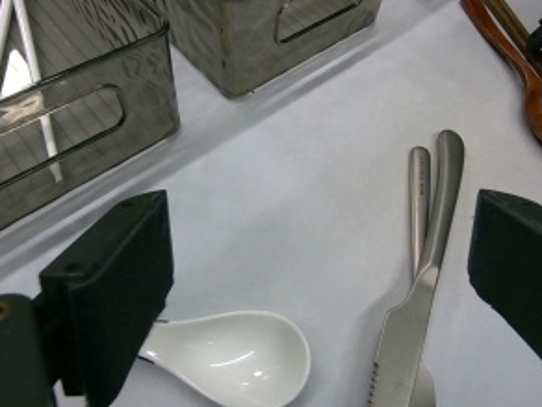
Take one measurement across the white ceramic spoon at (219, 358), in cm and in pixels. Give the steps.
Real size ≈ 7.6 cm
Endpoints: (145, 358), (310, 358)
Size in the image = 310 − 145 = 165 px
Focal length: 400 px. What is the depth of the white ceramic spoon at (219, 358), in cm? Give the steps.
Depth = focal length × real size / size in the image = 400 × 7.6 / 165 = 18.4 cm
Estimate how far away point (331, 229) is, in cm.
23.0
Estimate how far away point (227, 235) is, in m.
0.22
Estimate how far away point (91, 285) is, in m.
0.06
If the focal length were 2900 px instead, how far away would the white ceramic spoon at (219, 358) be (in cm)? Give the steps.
Depth = focal length × real size / size in the image = 2900 × 7.6 / 165 = 133.6 cm
